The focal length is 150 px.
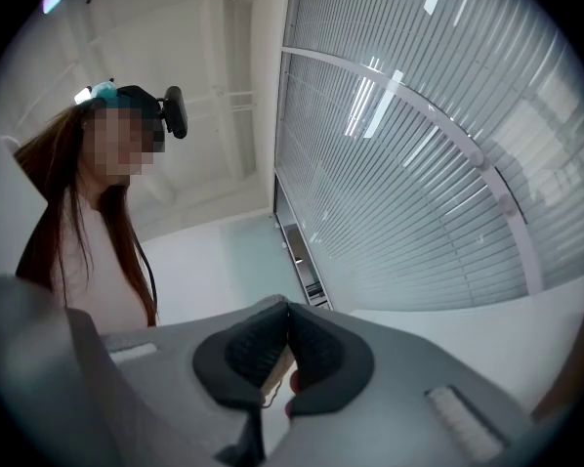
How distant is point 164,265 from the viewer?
5.883 ft

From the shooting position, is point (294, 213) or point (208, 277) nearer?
point (294, 213)

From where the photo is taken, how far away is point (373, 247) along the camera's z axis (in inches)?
21.55

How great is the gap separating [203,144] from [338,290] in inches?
104.70

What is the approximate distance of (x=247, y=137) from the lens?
6.942ft

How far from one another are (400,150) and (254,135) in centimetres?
238.8

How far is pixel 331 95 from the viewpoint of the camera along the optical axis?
0.474m

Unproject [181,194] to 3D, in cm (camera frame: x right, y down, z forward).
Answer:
(-224.2, -76.7, 249.3)

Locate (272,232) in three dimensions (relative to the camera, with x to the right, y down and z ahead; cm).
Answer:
(-29.0, -2.2, 222.4)

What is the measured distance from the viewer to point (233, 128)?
1.771 metres

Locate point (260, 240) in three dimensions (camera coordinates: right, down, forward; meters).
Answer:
(-0.468, 0.110, 2.140)

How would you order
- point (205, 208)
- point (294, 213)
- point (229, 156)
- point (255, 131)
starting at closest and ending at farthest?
point (294, 213), point (255, 131), point (229, 156), point (205, 208)

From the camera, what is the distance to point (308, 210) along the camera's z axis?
106.6 centimetres

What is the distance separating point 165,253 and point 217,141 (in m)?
1.963

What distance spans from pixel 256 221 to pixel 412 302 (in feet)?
7.064

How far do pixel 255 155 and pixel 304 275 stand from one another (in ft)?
7.463

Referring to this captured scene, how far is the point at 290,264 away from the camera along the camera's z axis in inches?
81.08

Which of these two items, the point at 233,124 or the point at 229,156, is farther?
the point at 229,156

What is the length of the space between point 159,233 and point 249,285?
6.562 ft

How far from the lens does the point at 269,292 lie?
6.131 ft

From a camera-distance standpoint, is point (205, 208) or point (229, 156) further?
point (205, 208)

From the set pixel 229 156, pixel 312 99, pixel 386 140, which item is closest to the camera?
pixel 386 140

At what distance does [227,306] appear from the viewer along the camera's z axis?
172.0 cm
